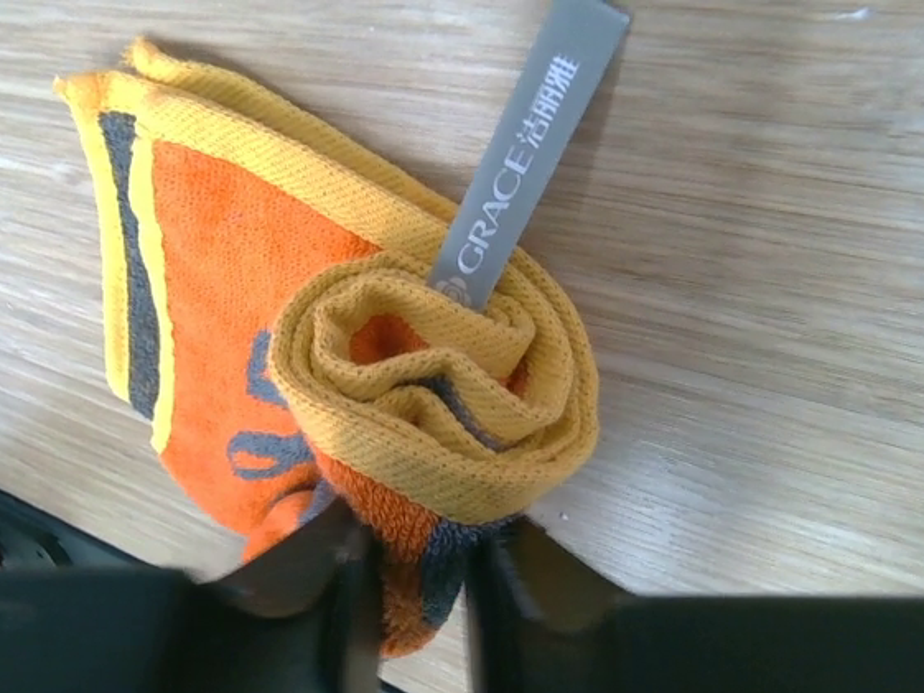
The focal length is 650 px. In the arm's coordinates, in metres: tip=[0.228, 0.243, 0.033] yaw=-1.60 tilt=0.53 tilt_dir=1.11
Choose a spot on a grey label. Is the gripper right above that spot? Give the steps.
Grey label: pixel (583, 32)
Spot straight below the gripper: (468, 416)
Error right in the image ≈ 0.019 m
Error up in the image ≈ 0.090 m
Image right, in the arm's axes = (cos(yaw), sin(yaw)) = (cos(-1.60), sin(-1.60)) = (-0.029, -1.000)
Image up, in the arm's axes = (-sin(yaw), cos(yaw)) = (1.000, -0.029)
Move = error right × image right + error up × image up = 0.019 × (-0.029, -1.000) + 0.090 × (1.000, -0.029) = (0.089, -0.022) m
Goal = tip + move = (0.228, 0.243) + (0.089, -0.022) = (0.317, 0.221) m
Distance to move = √(0.089² + (-0.022)²) = 0.092 m
Lined up (within 0.02 m)? 0.092 ≥ 0.02, so no
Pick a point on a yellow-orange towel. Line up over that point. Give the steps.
Yellow-orange towel: pixel (300, 374)
Spot straight below the gripper: (468, 416)
Error right in the image ≈ -0.007 m
Error up in the image ≈ 0.043 m
Image right, in the arm's axes = (cos(yaw), sin(yaw)) = (cos(-1.60), sin(-1.60)) = (-0.029, -1.000)
Image up, in the arm's axes = (-sin(yaw), cos(yaw)) = (1.000, -0.029)
Move = error right × image right + error up × image up = -0.007 × (-0.029, -1.000) + 0.043 × (1.000, -0.029) = (0.043, 0.006) m
Goal = tip + move = (0.228, 0.243) + (0.043, 0.006) = (0.271, 0.249) m
Distance to move = √(0.043² + 0.006²) = 0.043 m
Lined up before the move (within 0.02 m)? 0.043 ≥ 0.02, so no
